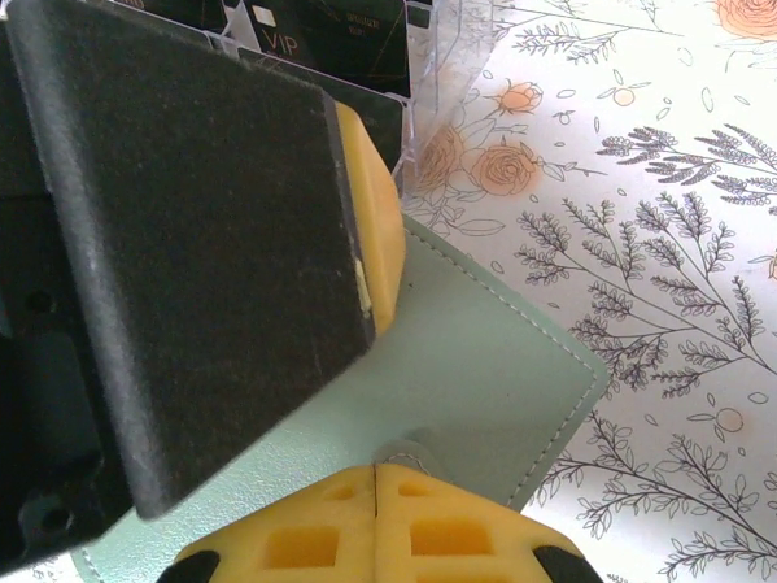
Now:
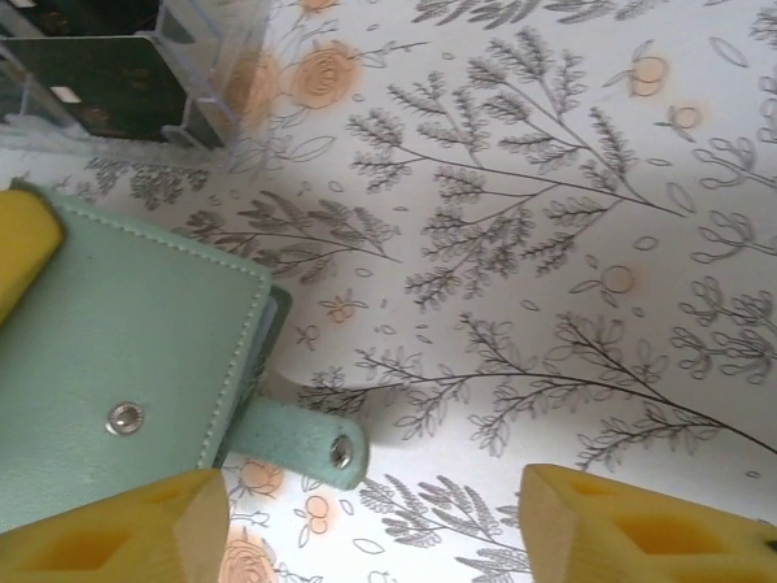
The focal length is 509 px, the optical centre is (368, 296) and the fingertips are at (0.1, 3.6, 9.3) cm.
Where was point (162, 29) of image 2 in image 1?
[415, 97]
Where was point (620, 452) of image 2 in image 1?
[705, 562]
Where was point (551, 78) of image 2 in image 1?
[707, 241]
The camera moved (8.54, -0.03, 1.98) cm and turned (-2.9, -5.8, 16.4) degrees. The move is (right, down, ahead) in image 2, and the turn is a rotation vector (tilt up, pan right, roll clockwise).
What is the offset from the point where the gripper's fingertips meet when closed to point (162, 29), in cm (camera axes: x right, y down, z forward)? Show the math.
Same point in image 1: (415, 97)
Lens distortion: small
Without the rotation = (415, 97) rotated by (2.9, 5.8, -16.4) degrees = (404, 52)
Disparity in x = 404 − 162 = 242 px
Pixels from centre = 404 − 368 = 36 px
Depth = (focal length × move right − pixels from centre × move ahead) ÷ disparity = (509 × 8.54 − 36 × 1.98) ÷ 242 = (4346.86 − 71.28) ÷ 242 = 4275.58 ÷ 242 = 17.7 cm
Right of the camera ≈ -7.3 cm
Down from the camera ≈ -9.4 cm
From the fingertips = (right, down, depth) − fingertips = (-7.3, -9.4, 17.7) − (0.1, 3.6, 9.3) = (-7.4, -13.0, 8.4) cm
If I closed now, would that point be between the fingertips? no
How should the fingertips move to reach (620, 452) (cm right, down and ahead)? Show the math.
Same point in image 1: (705, 562)
Lens distortion: small
Without the rotation = (705, 562) rotated by (2.9, 5.8, -16.4) degrees = (840, 432)
Disparity in x = 840 − 620 = 220 px
Pixels from centre = 840 − 368 = 472 px
Depth = (focal length × move right − pixels from centre × move ahead) ÷ disparity = (509 × 8.54 − 472 × 1.98) ÷ 220 = (4346.86 − 934.56) ÷ 220 = 3412.3 ÷ 220 = 15.5 cm
Right of the camera = (x − centre x) × depth ÷ focal length = (620 − 368) × 15.5 ÷ 509 = 7.7 cm
Down from the camera = (y − centre y) × depth ÷ focal length = (452 − 296) × 15.5 ÷ 509 = 4.8 cm
From the fingertips = (right, down, depth) − fingertips = (7.7, 4.8, 15.5) − (0.1, 3.6, 9.3) = (7.6, 1.2, 6.2) cm
If I closed now, would that point be between the fingertips? no
